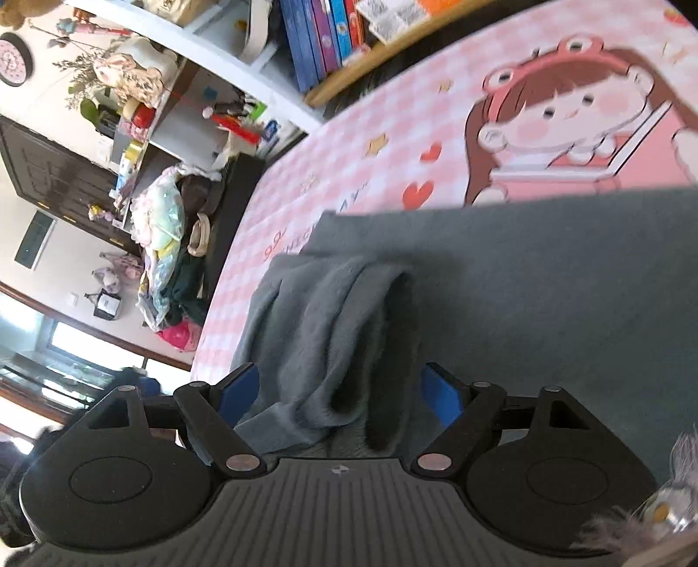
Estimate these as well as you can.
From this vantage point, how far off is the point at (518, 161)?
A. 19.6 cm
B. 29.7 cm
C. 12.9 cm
A.

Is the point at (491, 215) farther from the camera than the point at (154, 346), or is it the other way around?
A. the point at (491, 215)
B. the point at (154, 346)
B.

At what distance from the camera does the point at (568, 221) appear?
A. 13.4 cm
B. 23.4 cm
A.

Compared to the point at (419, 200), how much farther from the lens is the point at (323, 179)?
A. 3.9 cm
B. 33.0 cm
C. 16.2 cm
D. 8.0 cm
C.

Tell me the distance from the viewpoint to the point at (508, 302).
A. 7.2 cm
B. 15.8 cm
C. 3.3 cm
B.

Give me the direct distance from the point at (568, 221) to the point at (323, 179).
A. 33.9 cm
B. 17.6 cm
A.

